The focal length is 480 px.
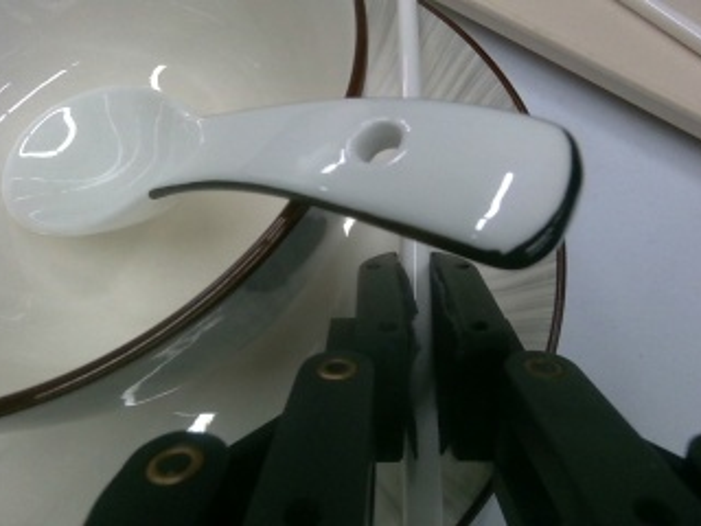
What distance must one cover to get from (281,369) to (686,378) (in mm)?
108

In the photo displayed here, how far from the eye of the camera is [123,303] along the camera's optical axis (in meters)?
0.13

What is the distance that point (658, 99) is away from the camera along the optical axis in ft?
0.47

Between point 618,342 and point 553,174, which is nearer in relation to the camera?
point 553,174

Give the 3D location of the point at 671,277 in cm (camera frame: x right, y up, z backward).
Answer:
(9.4, -0.4, -13.4)

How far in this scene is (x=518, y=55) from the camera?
165 mm

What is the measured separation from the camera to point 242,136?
7.0cm

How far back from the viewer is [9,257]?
118 millimetres

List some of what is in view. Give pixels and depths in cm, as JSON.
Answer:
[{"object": "spoon", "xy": [277, 165], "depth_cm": 6.0}]

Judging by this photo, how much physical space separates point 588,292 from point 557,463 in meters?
0.10

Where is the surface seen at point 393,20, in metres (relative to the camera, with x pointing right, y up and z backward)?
(0.012, 0.067, -0.130)

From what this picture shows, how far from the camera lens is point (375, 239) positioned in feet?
0.39

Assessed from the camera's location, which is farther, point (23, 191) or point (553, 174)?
point (23, 191)

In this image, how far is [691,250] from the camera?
13.7cm

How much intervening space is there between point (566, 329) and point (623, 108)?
82 mm

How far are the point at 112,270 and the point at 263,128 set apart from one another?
0.263ft

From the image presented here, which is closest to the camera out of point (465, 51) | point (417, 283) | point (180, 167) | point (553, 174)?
point (553, 174)

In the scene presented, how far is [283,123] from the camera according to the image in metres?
0.07
